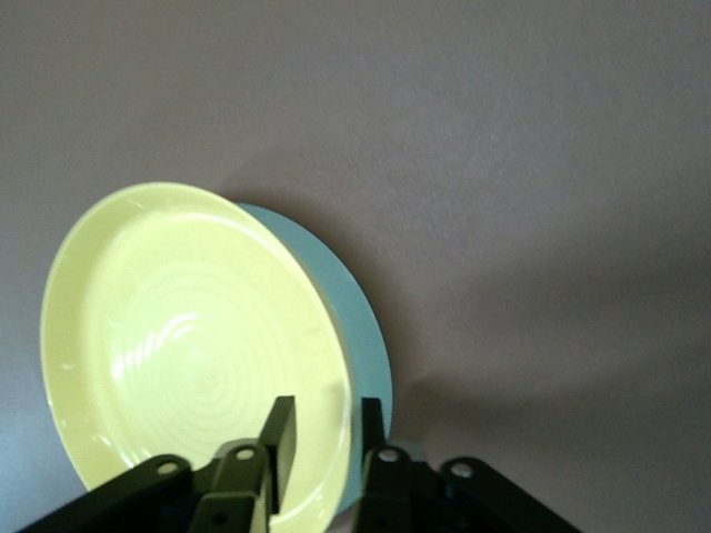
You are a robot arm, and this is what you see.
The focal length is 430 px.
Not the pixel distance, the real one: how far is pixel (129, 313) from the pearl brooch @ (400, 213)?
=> Can't see any pearl brooch.
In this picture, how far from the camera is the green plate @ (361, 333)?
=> 7.7 inches.
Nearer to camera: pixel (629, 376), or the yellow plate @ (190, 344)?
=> Pixel (629, 376).
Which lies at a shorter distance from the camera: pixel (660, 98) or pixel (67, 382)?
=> Pixel (660, 98).
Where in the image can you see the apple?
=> Can't see any apple.
